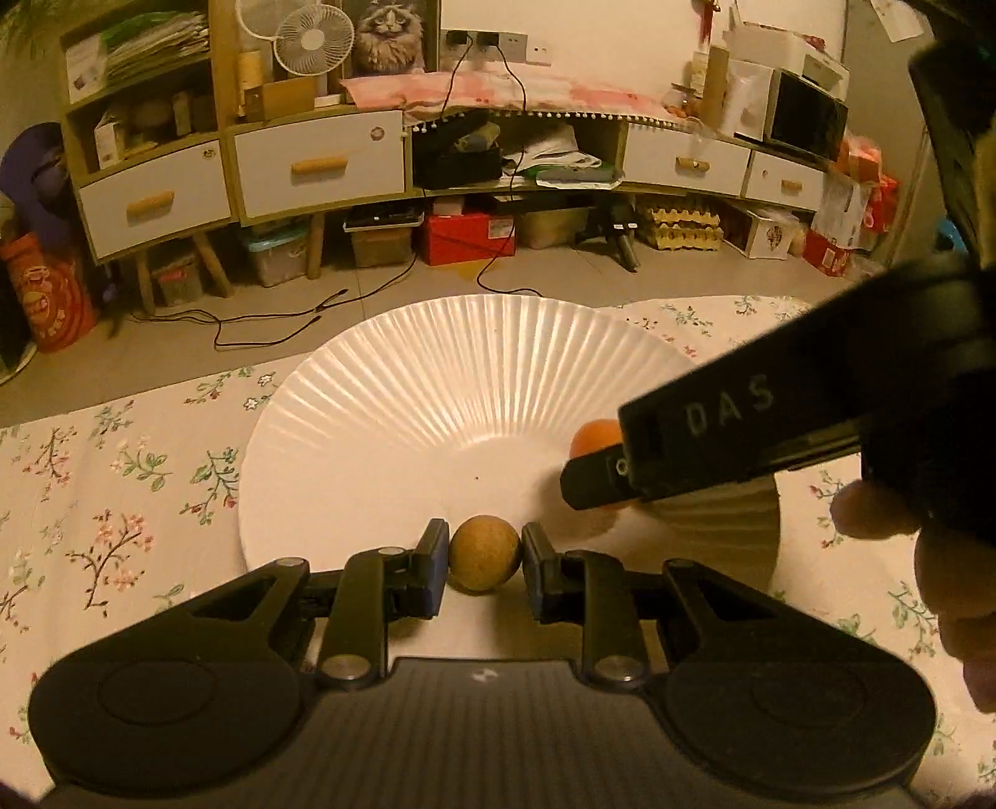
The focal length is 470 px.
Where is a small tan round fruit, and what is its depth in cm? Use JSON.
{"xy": [485, 549], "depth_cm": 13.3}
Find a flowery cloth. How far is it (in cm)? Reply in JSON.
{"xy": [119, 498], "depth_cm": 18.0}
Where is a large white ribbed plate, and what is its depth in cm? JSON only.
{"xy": [447, 408], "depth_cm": 21.9}
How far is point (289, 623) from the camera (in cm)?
7.5
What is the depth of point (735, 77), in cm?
89.9
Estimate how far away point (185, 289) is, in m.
0.918
